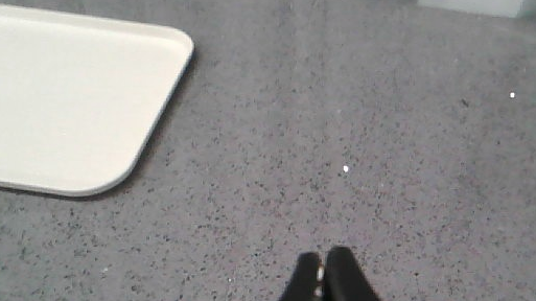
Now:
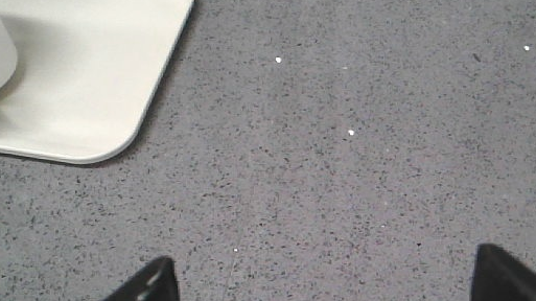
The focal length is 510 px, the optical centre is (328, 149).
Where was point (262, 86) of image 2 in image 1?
[258, 126]
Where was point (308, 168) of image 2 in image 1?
[304, 202]
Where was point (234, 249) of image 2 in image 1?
[228, 278]
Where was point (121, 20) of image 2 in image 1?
[123, 68]
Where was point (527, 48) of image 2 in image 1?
[512, 95]
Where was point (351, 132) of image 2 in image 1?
[346, 168]
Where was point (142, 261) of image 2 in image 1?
[134, 291]
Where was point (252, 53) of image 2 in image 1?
[248, 98]
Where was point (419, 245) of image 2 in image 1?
[417, 274]
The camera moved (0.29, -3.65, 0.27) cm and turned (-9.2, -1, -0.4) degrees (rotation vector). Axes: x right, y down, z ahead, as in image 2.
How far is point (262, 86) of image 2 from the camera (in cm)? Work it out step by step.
Match in image 1: (258, 126)
Lens distortion: small
Corrected for the turn = (258, 126) rotated by (9.2, 1, 0.4) degrees = (266, 42)
Shift in y = 42 - 86 = -44 px
Pixels from centre = 42 - 149 = -107 px
Depth = (focal length * move down - pixels from centre * move ahead) / shift = (510 * (-3.65) - (-107) * 0.27) / (-44) = (-1861.5 - (-28.89)) / (-44) = -1832.61 / (-44) = 41.7 cm
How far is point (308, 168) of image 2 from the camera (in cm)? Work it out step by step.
Match in image 1: (304, 202)
Lens distortion: small
Corrected for the turn = (304, 202) rotated by (9.2, 1, 0.4) degrees = (313, 120)
Shift in y = 120 - 168 = -48 px
Pixels from centre = 120 - 149 = -29 px
Depth = (focal length * move down - pixels from centre * move ahead) / shift = (510 * (-3.65) - (-29) * 0.27) / (-48) = (-1861.5 - (-7.83)) / (-48) = -1853.67 / (-48) = 38.6 cm
